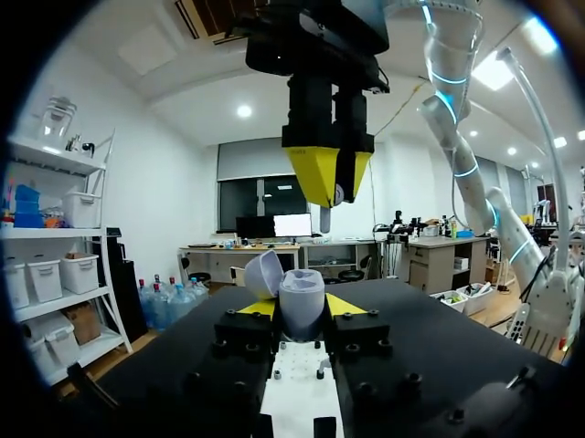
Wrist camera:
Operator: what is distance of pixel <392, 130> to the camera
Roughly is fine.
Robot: 262 centimeters
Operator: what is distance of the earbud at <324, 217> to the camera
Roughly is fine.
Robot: 13 centimeters
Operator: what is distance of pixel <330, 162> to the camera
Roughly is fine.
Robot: 10 centimeters
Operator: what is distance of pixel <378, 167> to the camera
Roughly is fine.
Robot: 297 centimeters
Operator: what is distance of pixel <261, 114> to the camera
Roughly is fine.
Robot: 223 centimeters
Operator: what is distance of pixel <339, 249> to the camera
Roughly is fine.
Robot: 281 centimeters
